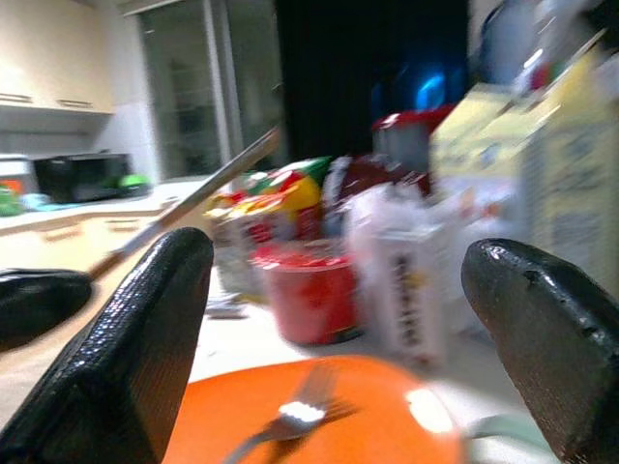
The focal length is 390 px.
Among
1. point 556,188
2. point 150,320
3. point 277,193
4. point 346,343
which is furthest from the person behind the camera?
point 277,193

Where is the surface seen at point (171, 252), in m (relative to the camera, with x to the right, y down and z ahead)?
(-0.028, 0.006, 0.080)

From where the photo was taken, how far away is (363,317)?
362mm

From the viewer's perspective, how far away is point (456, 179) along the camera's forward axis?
1.163 ft

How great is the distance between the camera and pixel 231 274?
1.679 ft

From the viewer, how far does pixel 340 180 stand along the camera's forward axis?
464 mm

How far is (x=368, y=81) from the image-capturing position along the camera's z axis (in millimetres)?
819

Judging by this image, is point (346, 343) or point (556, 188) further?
point (346, 343)

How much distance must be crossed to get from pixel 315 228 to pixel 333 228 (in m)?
0.022

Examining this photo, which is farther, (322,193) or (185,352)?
(322,193)

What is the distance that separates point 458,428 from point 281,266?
18.9 cm

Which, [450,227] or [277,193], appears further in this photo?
[277,193]

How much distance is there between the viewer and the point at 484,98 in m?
0.381

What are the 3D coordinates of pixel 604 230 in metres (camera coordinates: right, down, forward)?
(0.212, 0.004, 0.275)

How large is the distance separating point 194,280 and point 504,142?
0.284 m

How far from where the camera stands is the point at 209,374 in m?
0.338

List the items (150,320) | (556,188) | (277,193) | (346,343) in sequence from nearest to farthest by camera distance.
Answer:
(150,320) → (556,188) → (346,343) → (277,193)

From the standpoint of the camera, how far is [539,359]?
0.245 feet

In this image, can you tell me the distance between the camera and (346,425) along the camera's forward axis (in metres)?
0.234

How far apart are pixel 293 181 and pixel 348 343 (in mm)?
221

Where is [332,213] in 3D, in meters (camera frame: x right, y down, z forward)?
(0.029, -0.015, 0.471)

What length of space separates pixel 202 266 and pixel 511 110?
1.098ft

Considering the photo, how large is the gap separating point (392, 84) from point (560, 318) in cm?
82.4
